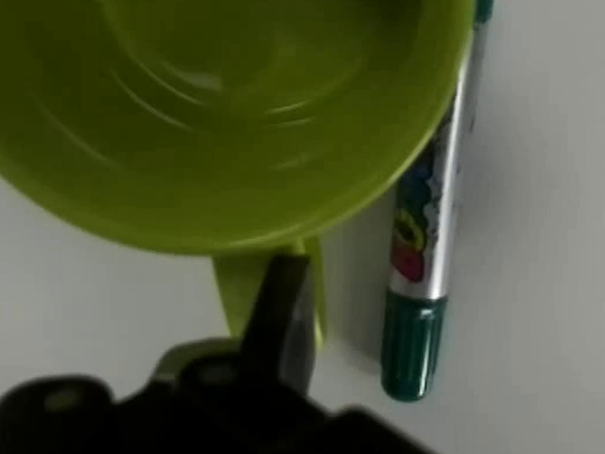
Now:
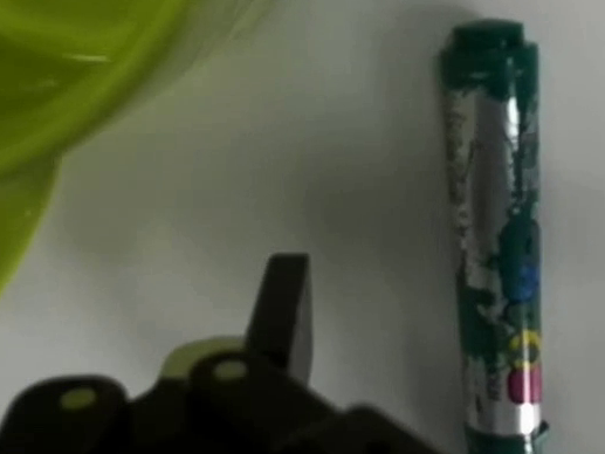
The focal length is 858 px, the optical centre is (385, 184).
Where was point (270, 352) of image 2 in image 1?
on the gripper
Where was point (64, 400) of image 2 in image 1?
on the gripper
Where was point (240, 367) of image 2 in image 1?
on the gripper
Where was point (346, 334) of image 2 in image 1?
hidden
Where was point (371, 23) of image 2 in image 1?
out of view
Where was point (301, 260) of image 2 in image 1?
on the gripper
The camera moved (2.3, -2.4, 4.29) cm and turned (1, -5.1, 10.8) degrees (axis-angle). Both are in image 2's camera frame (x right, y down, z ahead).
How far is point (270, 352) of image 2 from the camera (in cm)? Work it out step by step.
Same point in image 1: it moves with the camera, so can't triangulate
Estimated depth ~ 12.5 cm
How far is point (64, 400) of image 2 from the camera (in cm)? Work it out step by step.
Same point in image 1: it moves with the camera, so can't triangulate
Estimated depth ~ 10.6 cm
